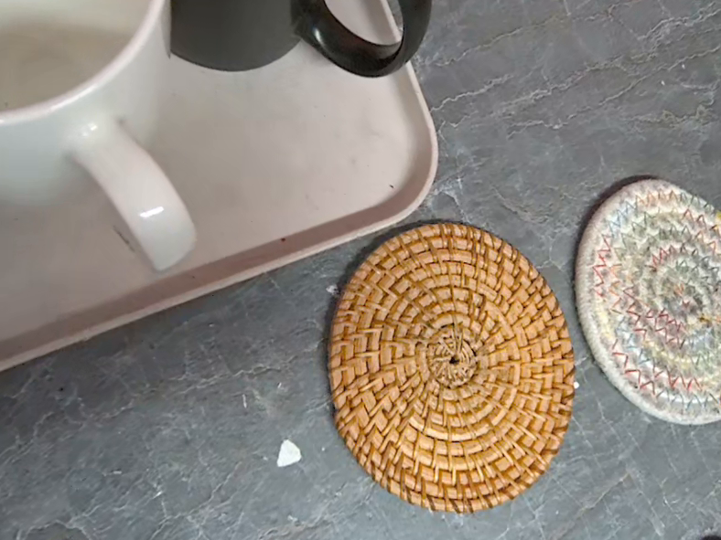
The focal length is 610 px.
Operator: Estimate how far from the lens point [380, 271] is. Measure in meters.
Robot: Approximately 0.250m
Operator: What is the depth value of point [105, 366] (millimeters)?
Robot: Approximately 224mm
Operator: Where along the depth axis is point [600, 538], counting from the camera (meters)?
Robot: Approximately 0.261m
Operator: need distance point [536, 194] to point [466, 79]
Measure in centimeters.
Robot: Approximately 6.0cm
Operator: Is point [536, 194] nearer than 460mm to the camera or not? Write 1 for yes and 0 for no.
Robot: 1
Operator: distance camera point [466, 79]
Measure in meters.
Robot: Approximately 0.282m
